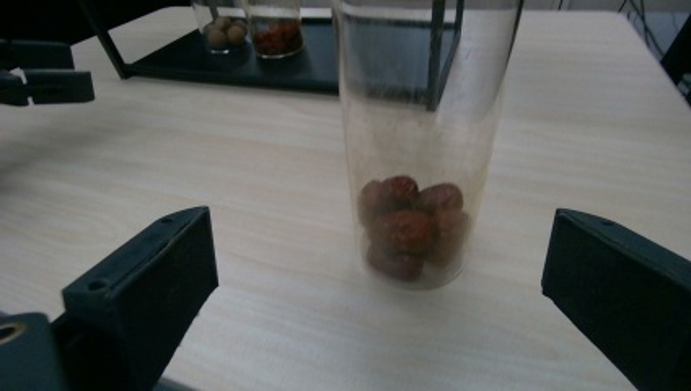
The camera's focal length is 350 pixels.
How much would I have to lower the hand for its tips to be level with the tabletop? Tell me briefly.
To bring its tips level with the tabletop, the hand must descend 8cm.
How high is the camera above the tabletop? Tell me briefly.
The camera is 17cm above the tabletop.
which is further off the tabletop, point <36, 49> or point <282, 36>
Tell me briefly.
The one that's higher is point <36, 49>.
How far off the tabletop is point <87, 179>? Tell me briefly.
Measured up from the tabletop, point <87, 179> is at 0cm.
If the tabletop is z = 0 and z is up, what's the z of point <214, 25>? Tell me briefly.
Measured up from the tabletop, point <214, 25> is at 4cm.
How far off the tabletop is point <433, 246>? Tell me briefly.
Relative to the tabletop, the height of point <433, 246> is 3cm.
